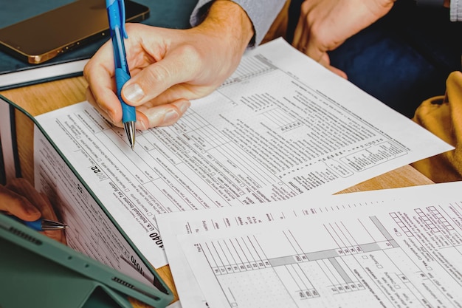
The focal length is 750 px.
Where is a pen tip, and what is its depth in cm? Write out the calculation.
Pixel: (130, 133)
Endpoints: (129, 121), (133, 150)
Span in the image = sqrt((133 - 129)^2 + (150 - 121)^2) = 29 px
Physical span: about 2.1 cm
Distance = focal length * physical span / span in the image = 750 * 2.1 / 29 = 54.3 cm
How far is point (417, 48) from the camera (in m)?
0.74
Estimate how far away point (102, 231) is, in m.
0.46
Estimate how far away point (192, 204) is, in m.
0.50
